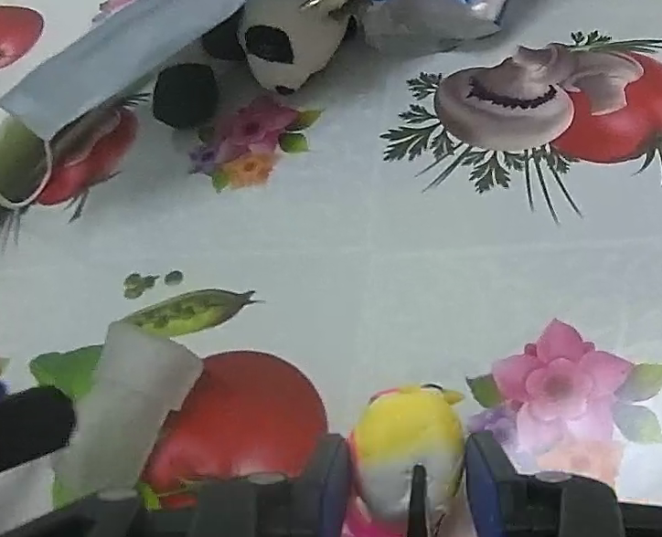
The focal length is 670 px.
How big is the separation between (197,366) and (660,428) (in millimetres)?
150

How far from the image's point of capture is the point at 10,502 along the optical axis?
22.8cm

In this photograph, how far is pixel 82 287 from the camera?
275 millimetres

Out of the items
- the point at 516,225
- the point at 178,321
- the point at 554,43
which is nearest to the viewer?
the point at 516,225

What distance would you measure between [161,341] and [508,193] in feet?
0.44

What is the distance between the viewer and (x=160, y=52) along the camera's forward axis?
0.843 feet

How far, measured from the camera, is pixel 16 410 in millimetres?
167

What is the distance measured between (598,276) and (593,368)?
33 millimetres

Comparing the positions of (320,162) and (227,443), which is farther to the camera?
(320,162)

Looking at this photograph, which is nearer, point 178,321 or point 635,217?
point 635,217

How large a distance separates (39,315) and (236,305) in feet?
0.32

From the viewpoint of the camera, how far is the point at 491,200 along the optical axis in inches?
9.39

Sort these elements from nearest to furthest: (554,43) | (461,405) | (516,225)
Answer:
1. (461,405)
2. (516,225)
3. (554,43)

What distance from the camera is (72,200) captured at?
1.017 feet

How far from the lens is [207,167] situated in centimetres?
29.2

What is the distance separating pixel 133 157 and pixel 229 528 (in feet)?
0.85

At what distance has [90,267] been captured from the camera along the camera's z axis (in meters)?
0.28

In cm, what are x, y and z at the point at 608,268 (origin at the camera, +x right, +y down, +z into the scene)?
(9.0, 0.0, 20.8)

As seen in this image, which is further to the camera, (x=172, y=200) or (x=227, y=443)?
(x=172, y=200)

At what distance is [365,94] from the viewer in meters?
0.29

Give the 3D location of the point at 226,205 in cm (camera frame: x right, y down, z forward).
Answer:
(-4.3, -2.6, 27.6)

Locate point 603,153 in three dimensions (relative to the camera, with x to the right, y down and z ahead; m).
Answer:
(0.100, -0.043, 0.234)
